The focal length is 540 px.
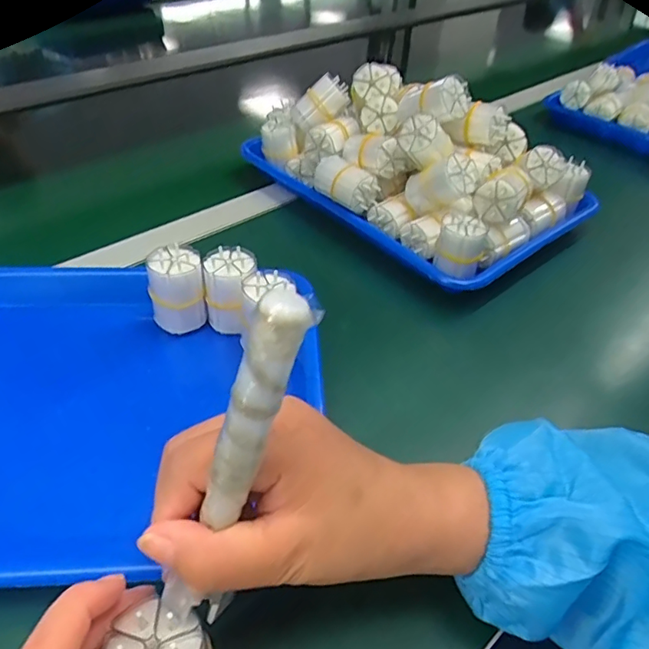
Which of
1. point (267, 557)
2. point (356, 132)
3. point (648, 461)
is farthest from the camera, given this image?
point (356, 132)

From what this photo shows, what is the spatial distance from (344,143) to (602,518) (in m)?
0.426

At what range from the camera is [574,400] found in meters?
0.810

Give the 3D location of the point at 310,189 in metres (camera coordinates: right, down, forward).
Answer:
(-0.014, -0.136, 0.549)

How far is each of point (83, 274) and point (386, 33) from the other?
2.037m

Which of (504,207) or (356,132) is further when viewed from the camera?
(356,132)

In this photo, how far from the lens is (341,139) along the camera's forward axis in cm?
54.7

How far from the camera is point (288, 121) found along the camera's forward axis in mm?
583

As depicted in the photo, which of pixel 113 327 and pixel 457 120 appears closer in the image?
pixel 113 327

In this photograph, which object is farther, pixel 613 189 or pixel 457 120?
pixel 613 189

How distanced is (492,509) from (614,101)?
2.542ft

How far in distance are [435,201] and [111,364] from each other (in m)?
0.312

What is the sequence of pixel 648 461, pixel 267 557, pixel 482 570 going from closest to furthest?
pixel 267 557
pixel 482 570
pixel 648 461

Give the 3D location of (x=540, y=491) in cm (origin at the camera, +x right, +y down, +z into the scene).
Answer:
(10.1, 7.8, 25.5)

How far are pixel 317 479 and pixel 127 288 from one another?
0.959 feet

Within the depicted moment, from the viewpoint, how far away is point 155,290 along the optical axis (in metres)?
0.398

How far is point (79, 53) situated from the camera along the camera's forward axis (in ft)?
4.236

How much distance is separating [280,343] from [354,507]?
8.7 centimetres

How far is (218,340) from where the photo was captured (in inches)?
16.63

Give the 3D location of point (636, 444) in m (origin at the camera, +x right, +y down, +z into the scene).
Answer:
(0.173, 0.067, 0.301)

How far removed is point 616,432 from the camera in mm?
326

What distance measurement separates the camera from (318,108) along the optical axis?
57.2cm

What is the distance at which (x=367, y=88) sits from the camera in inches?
22.10
